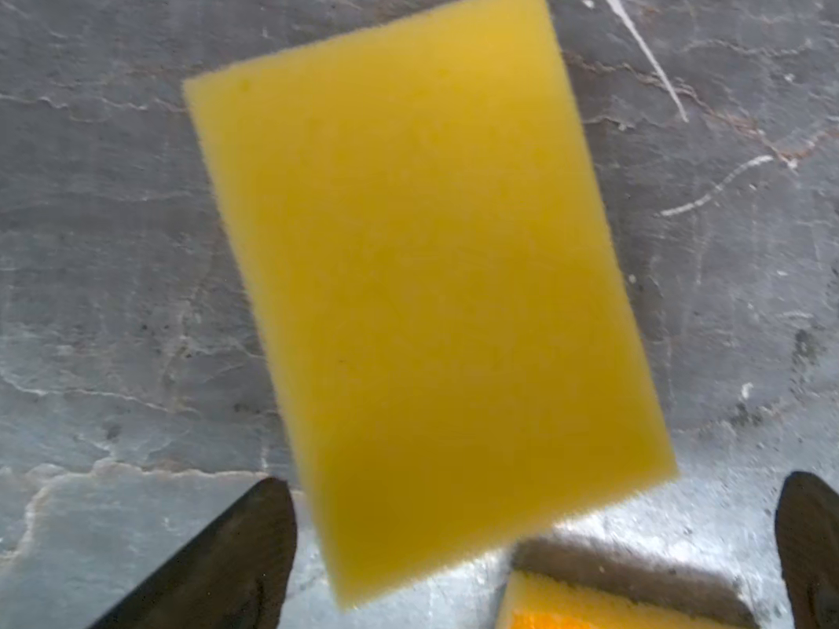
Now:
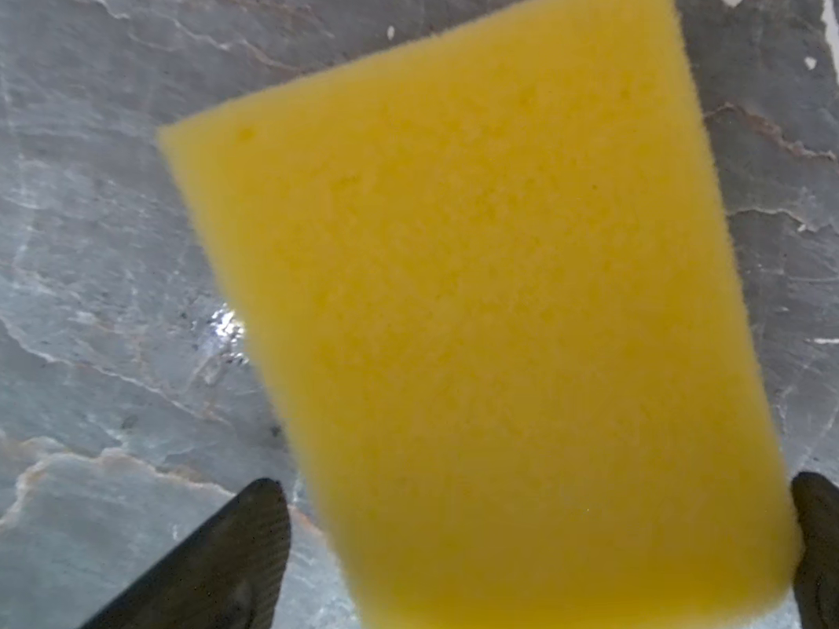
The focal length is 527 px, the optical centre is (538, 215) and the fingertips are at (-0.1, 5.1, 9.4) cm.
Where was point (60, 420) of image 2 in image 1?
[55, 445]
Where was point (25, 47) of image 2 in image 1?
out of view
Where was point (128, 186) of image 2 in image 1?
[85, 233]
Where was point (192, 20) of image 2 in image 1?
[115, 94]
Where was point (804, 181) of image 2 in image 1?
[612, 91]
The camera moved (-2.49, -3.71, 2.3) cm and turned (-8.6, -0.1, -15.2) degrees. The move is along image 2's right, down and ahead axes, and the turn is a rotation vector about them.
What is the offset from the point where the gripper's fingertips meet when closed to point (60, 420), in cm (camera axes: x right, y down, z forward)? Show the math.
Same point in image 1: (55, 445)
Lens distortion: small
Without the rotation = (55, 445) rotated by (8.6, 0.1, 15.2) degrees = (41, 230)
Parallax in y = 230 - 420 = -190 px
Pixels from centre = 230 - 215 = 15 px
Depth = (focal length × move down - pixels from centre × move ahead) / parallax = (527 × (-3.71) - 15 × 2.3) / (-190) = (-1955.17 - 34.5) / (-190) = -1989.67 / (-190) = 10.5 cm
Right of the camera ≈ -9.5 cm
Down from the camera ≈ 3.8 cm
Offset = (right, down, depth) - fingertips = (-9.5, 3.8, 10.5) - (-0.1, 5.1, 9.4) = (-9.4, -1.3, 1.1) cm
Would the fingertips close on that exact spot? no
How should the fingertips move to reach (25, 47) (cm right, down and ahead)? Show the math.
Same point in image 1: out of view, so can't triangulate
Estimated depth ≈ 9.3 cm
Right of the camera ≈ -9.1 cm
Down from the camera ≈ -2.8 cm
Offset = (right, down, depth) - fingertips = (-9.1, -2.8, 9.3) - (-0.1, 5.1, 9.4) = (-9.0, -7.9, -0.1) cm
Would the fingertips close on that exact spot? no
